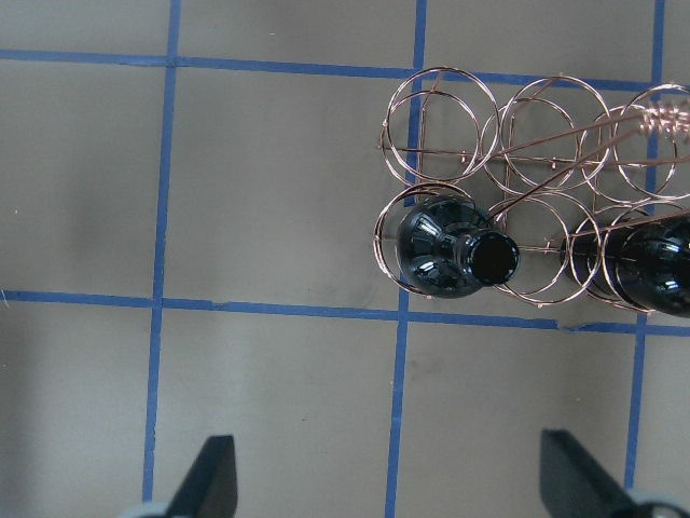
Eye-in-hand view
Which ways, and how much each, should the gripper shift so its fingertips land on the bottle at [454, 254]? Tell me briefly.
Move the gripper 0.045 metres to the right, 0.051 metres up and 0.111 metres forward.
